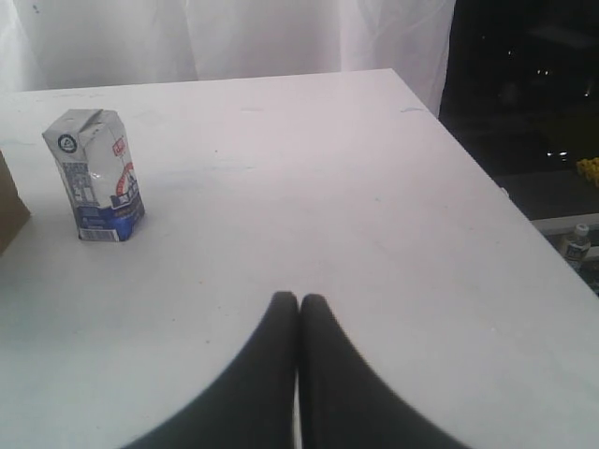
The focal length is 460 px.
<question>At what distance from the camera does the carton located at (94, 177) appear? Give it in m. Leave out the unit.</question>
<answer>0.363</answer>
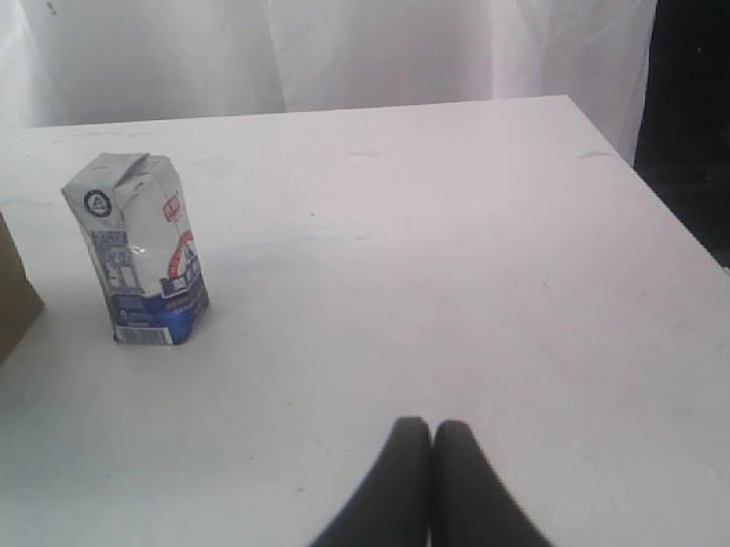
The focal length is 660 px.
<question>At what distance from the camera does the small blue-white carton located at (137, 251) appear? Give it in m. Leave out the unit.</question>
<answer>0.363</answer>
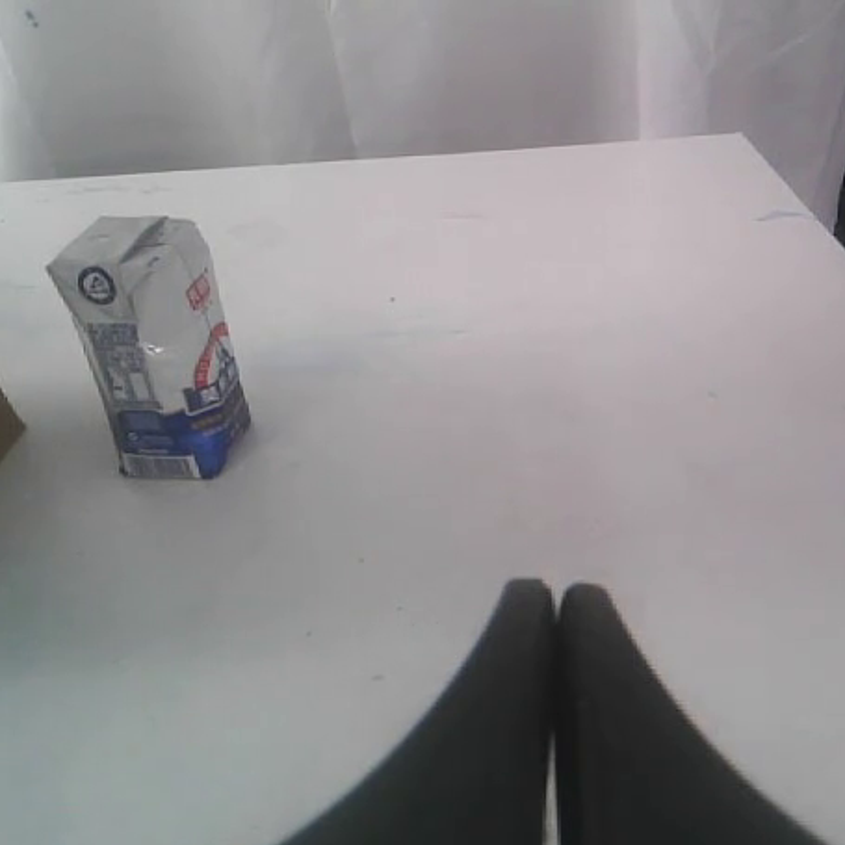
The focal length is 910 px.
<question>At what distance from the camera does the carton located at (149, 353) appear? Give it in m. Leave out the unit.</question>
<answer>0.364</answer>
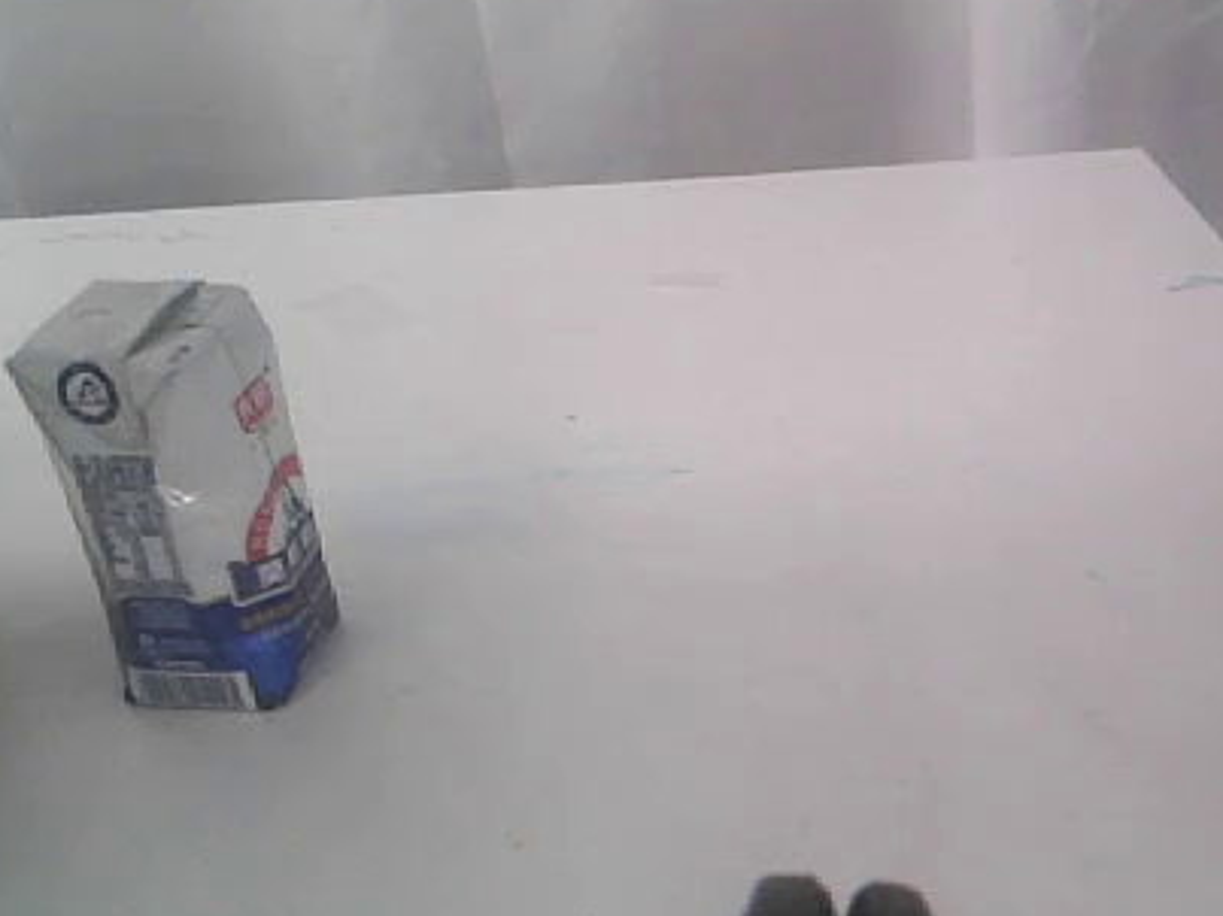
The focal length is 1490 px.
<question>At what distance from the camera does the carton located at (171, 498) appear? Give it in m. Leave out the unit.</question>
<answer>0.362</answer>
